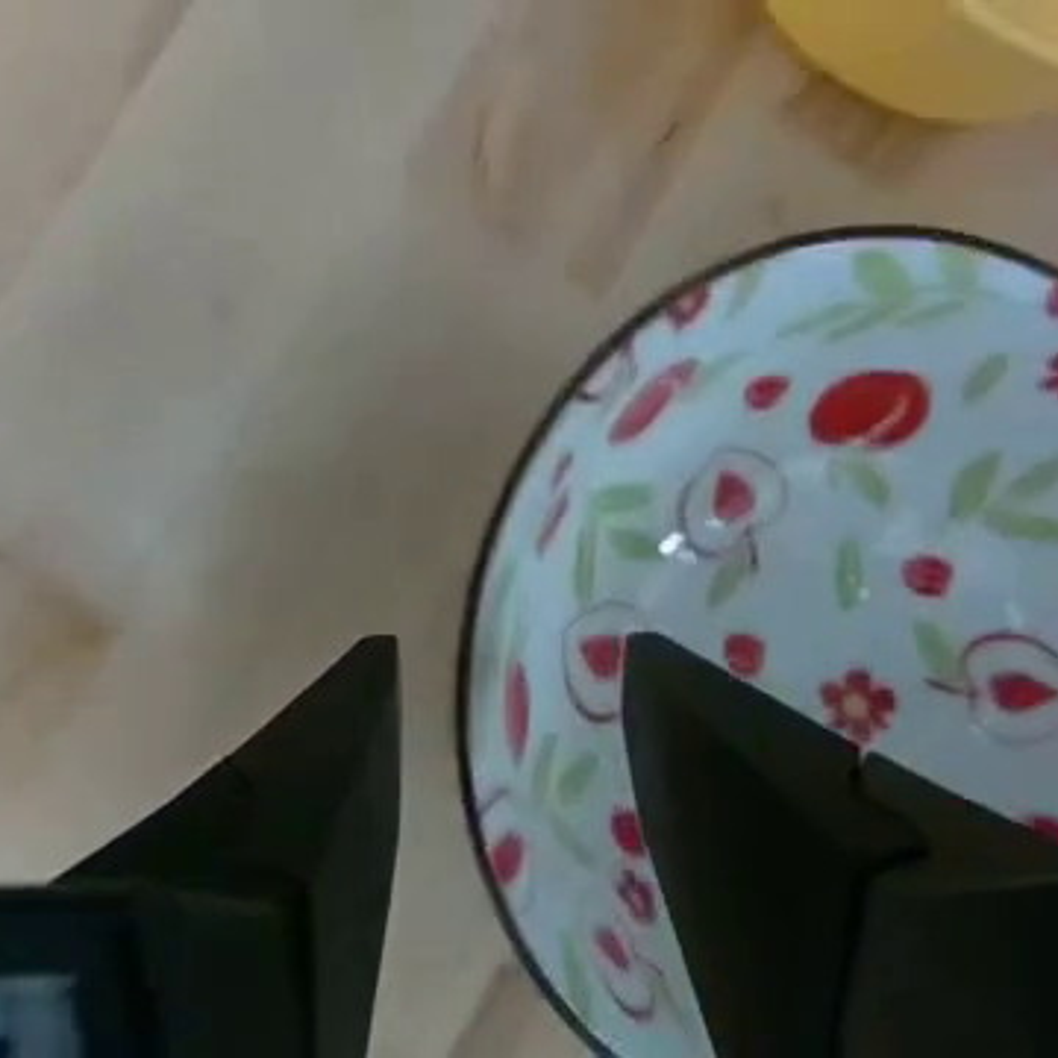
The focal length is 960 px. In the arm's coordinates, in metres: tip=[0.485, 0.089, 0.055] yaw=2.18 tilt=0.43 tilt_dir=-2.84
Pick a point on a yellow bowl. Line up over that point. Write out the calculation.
Yellow bowl: pixel (959, 60)
Going straight down, the gripper lands at: (457, 651)
Gap right in the picture ≈ 0.076 m
Gap up in the picture ≈ 0.097 m
Picture right, in the arm's axes = (cos(yaw), sin(yaw)) = (cos(2.18), sin(2.18)) = (-0.572, 0.820)
Picture up, in the arm's axes = (-sin(yaw), cos(yaw)) = (-0.820, -0.572)
Move = gap right × picture right + gap up × picture up = 0.076 × (-0.572, 0.820) + 0.097 × (-0.820, -0.572) = (-0.123, 0.007) m
Goal = tip + move = (0.485, 0.089) + (-0.123, 0.007) = (0.362, 0.096) m
Length of the move = √((-0.123)² + 0.007²) = 0.123 m
Lined up before moving (within 0.02 m)? 0.123 ≥ 0.02, so no
